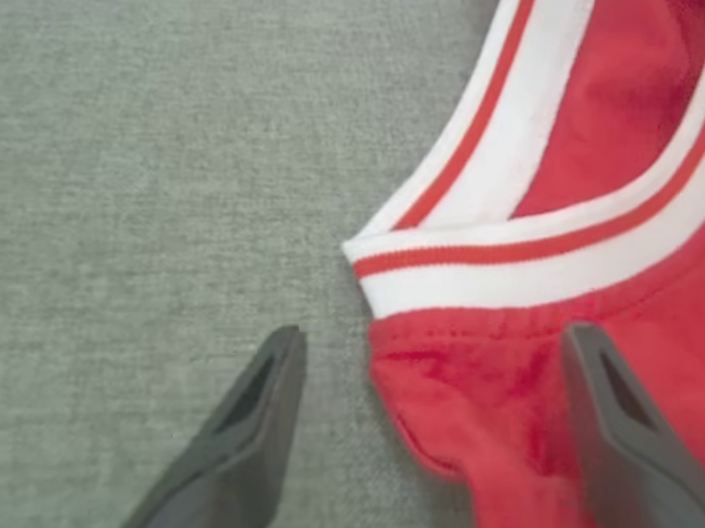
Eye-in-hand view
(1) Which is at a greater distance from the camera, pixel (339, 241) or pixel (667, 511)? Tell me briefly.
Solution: It's pixel (339, 241).
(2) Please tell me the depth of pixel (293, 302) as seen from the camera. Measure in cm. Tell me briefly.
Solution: Close to 12.2 cm.
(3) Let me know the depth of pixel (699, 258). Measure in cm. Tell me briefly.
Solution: About 12.5 cm.
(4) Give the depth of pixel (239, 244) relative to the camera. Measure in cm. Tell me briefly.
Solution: Looks like 13.0 cm.
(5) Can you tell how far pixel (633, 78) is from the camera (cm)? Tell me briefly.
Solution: It's about 14.9 cm away.
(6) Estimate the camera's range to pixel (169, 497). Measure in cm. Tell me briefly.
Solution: Around 7.7 cm.
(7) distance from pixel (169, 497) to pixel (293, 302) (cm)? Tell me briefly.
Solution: Straight line: 5.0 cm.
